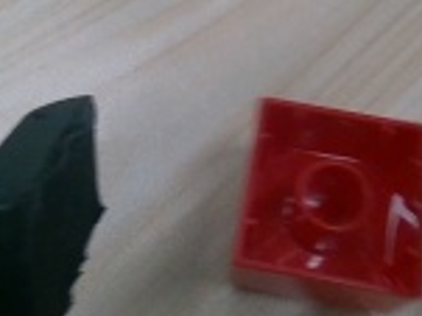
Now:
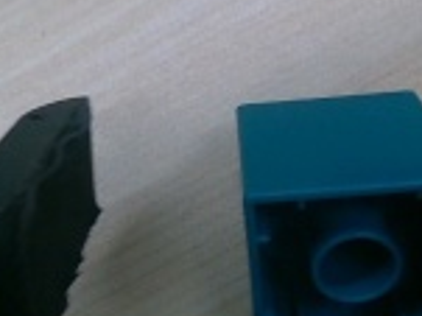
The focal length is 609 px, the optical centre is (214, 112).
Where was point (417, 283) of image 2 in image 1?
moved
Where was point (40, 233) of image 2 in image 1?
on the gripper
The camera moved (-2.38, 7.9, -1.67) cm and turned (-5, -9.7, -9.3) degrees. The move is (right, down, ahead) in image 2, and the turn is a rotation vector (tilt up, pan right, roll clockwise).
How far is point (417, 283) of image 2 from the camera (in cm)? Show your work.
In image 1: it moved, so can't triangulate
Depth: about 8.3 cm
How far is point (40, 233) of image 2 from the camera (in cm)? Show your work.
In image 1: it moves with the camera, so can't triangulate
Depth: about 7.2 cm
